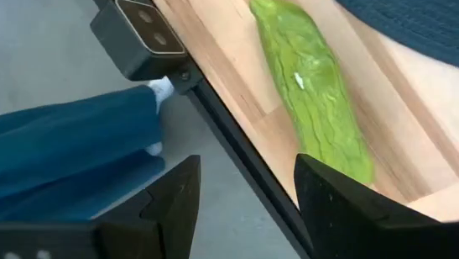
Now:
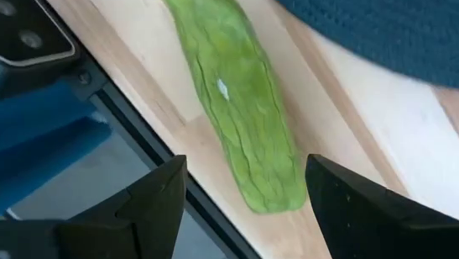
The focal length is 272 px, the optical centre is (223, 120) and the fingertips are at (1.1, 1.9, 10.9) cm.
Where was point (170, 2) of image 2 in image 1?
[259, 15]
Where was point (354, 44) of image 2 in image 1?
[419, 43]
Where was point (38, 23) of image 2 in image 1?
[163, 30]
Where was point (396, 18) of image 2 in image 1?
out of view
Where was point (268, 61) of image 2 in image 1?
[336, 58]
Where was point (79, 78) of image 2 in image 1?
[181, 75]
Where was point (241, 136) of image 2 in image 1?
[314, 120]
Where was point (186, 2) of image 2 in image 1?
[271, 15]
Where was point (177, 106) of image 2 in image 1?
[258, 99]
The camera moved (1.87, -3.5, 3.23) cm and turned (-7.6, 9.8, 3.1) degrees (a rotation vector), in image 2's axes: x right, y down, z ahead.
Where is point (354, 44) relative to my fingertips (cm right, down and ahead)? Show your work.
In image 1: (419, 43)
Lens distortion: small
Corrected for the turn = (419, 43) rotated by (7.6, -9.8, -3.1) degrees = (358, 3)
Disparity in y = 3 − 44 = -41 px
Pixels from centre = 3 − 120 = -117 px
Depth = (focal length × move down − pixels from centre × move ahead) ÷ disparity = (272 × (-3.5) − (-117) × 3.23) ÷ (-41) = (-952 − (-377.91)) ÷ (-41) = -574.09 ÷ (-41) = 14.0 cm
Right of the camera = (x − centre x) × depth ÷ focal length = (354 − 223) × 14.0 ÷ 272 = 6.7 cm
Down from the camera = (y − centre y) × depth ÷ focal length = (44 − 120) × 14.0 ÷ 272 = -3.9 cm
From the fingertips = (right, down, depth) − fingertips = (6.7, -3.9, 14.0) − (1.1, 1.9, 10.9) = (5.6, -5.8, 3.1) cm
Is that point where the fingertips would close? no
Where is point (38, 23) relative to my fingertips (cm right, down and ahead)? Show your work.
In image 1: (163, 30)
Lens distortion: small
Corrected for the turn = (163, 30) rotated by (7.6, -9.8, -3.1) degrees = (100, -14)
Disparity in x = 100 − 38 = 62 px
Pixels from centre = 100 − 223 = -123 px
Depth = (focal length × move right − pixels from centre × move ahead) ÷ disparity = (272 × 1.87 − (-123) × 3.23) ÷ 62 = (508.64 − (-397.29)) ÷ 62 = 905.93 ÷ 62 = 14.6 cm
Right of the camera ≈ -10.1 cm
Down from the camera ≈ -5.2 cm
From the fingertips = (right, down, depth) − fingertips = (-10.1, -5.2, 14.6) − (1.1, 1.9, 10.9) = (-11.2, -7.1, 3.7) cm
Is that point where the fingertips would close? no
